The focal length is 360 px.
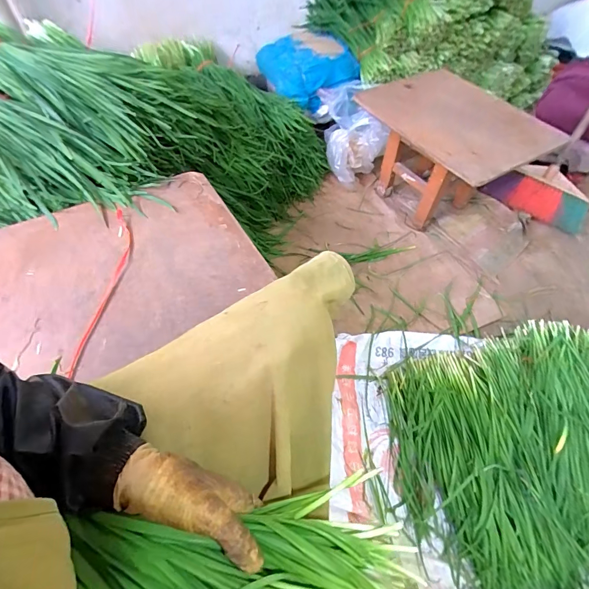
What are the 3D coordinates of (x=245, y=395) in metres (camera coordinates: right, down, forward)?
(-0.046, 0.094, 0.328)

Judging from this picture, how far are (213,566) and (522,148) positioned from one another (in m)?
1.014

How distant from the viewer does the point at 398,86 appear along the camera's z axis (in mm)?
1063

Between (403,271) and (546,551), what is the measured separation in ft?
2.205

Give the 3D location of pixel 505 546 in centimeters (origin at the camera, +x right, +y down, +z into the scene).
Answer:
(35.6, 42.7, 60.2)

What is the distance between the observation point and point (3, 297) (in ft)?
1.689

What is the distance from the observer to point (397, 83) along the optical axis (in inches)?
41.71

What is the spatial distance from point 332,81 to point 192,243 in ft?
2.949

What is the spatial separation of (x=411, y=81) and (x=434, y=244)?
1.605 ft

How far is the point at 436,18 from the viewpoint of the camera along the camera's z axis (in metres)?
1.113

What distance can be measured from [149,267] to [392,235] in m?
0.767

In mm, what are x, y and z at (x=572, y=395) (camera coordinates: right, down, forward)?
(549, 199, 702)

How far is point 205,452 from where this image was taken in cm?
33.2

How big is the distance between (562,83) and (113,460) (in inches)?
61.64

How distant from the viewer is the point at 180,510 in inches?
10.38

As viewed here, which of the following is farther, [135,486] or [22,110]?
[22,110]

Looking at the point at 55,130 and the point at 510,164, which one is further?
the point at 510,164

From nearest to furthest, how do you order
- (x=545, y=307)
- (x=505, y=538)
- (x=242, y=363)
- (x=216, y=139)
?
(x=242, y=363), (x=505, y=538), (x=216, y=139), (x=545, y=307)

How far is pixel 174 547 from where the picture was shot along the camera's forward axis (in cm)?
27.4

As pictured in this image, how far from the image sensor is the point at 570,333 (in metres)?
0.738

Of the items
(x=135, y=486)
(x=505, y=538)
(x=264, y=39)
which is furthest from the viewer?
(x=264, y=39)

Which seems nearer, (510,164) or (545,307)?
(510,164)

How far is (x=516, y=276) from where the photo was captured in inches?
40.04
